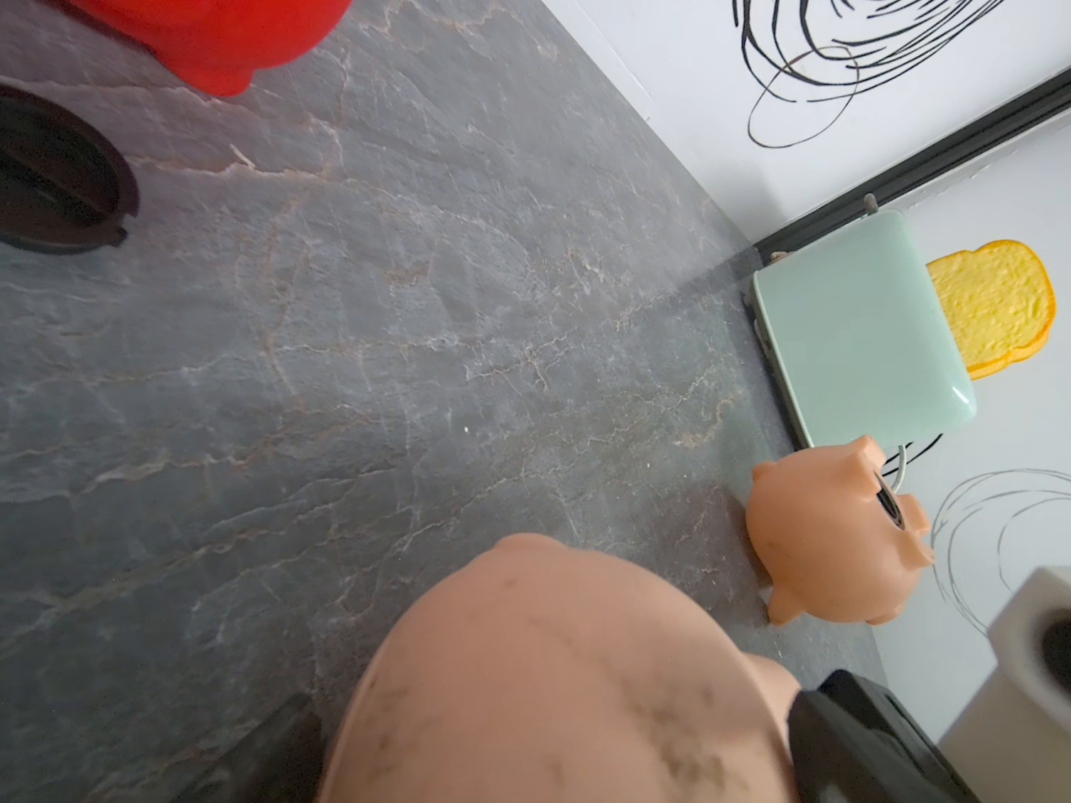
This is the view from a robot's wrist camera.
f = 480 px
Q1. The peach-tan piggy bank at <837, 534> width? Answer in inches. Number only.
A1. 4.5

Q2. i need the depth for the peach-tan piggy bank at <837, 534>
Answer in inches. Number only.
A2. 12.1

